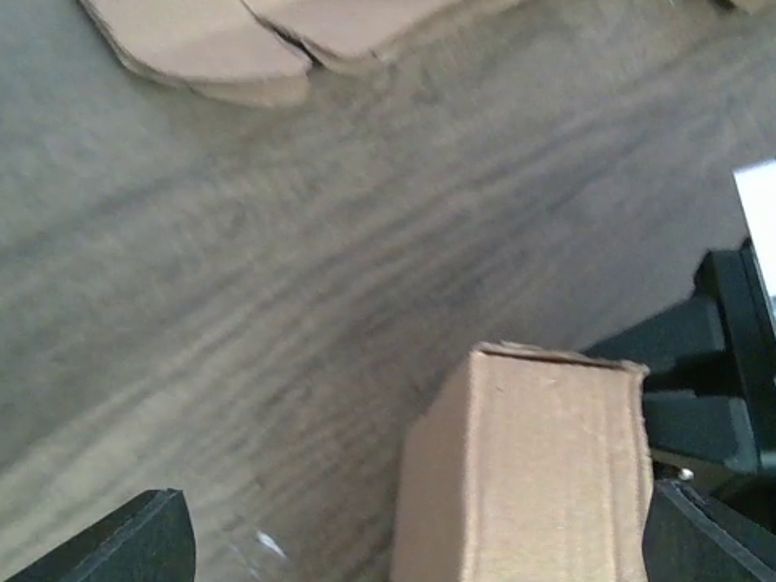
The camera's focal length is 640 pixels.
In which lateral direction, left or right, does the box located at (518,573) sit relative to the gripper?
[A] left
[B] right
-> B
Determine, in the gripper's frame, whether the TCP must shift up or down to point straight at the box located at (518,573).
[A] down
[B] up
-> A
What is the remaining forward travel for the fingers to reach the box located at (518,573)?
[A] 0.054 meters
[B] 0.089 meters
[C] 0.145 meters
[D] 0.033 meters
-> D
